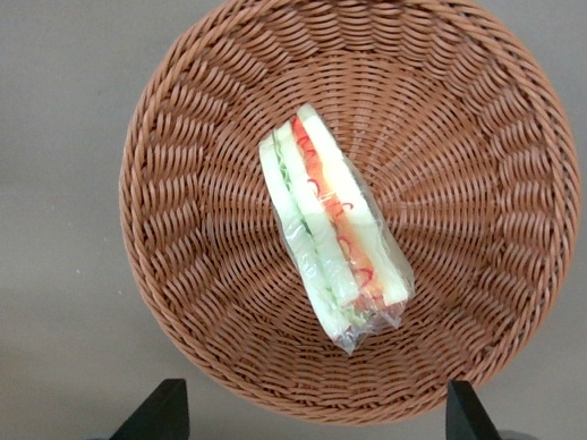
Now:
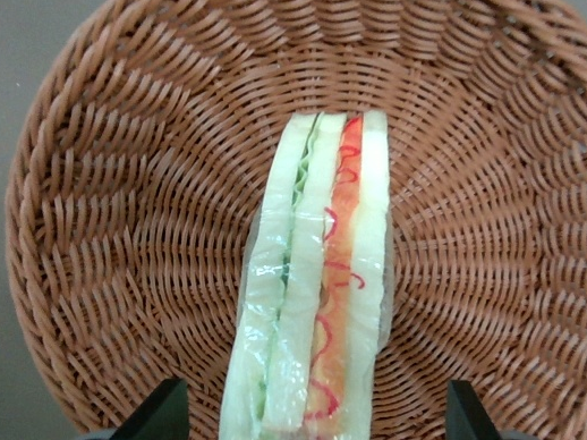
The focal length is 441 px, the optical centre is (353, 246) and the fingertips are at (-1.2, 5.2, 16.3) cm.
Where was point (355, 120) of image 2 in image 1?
[295, 119]
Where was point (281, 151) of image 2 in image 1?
[265, 166]
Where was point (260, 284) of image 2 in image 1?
[296, 242]
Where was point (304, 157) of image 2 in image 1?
[279, 162]
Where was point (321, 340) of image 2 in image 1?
[346, 248]
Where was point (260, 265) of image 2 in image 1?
[291, 233]
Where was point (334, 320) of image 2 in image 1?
[346, 232]
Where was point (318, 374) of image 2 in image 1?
[354, 265]
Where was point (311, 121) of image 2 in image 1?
[271, 139]
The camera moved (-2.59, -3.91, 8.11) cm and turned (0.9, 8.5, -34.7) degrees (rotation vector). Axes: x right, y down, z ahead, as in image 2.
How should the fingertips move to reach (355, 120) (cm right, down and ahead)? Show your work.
In image 1: (295, 119)
Lens distortion: small
Without the rotation = (295, 119) rotated by (-0.9, -8.5, 34.7) degrees = (314, 94)
Parallax in x = 314 - 355 = -41 px
Pixels from centre = 314 - 353 = -39 px
Depth = (focal length · move right - pixels from centre · move ahead) / parallax = (441 · (-2.59) - (-39) · 8.11) / (-41) = (-1142.19 - (-316.29)) / (-41) = -825.9 / (-41) = 20.1 cm
Right of the camera = (x - centre x) · depth / focal length = (355 - 353) · 20.1 / 441 = 0.1 cm
Down from the camera = (y - centre y) · depth / focal length = (120 - 246) · 20.1 / 441 = -5.7 cm
Offset = (right, down, depth) - fingertips = (0.1, -5.7, 20.1) - (-1.2, 5.2, 16.3) = (1.3, -10.9, 3.8) cm
Between the fingers? no
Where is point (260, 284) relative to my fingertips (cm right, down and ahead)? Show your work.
In image 1: (296, 242)
Lens distortion: small
Without the rotation = (296, 242) rotated by (-0.9, -8.5, 34.7) degrees = (243, 196)
Parallax in y = 196 - 284 = -88 px
Pixels from centre = 196 - 246 = -50 px
Depth = (focal length · move down - pixels from centre · move ahead) / parallax = (441 · (-3.91) - (-50) · 8.11) / (-88) = (-1724.31 - (-405.5)) / (-88) = -1318.81 / (-88) = 15.0 cm
Right of the camera = (x - centre x) · depth / focal length = (260 - 353) · 15.0 / 441 = -3.2 cm
Down from the camera = (y - centre y) · depth / focal length = (284 - 246) · 15.0 / 441 = 1.3 cm
Offset = (right, down, depth) - fingertips = (-3.2, 1.3, 15.0) - (-1.2, 5.2, 16.3) = (-2.0, -3.9, -1.3) cm
Between the fingers? no
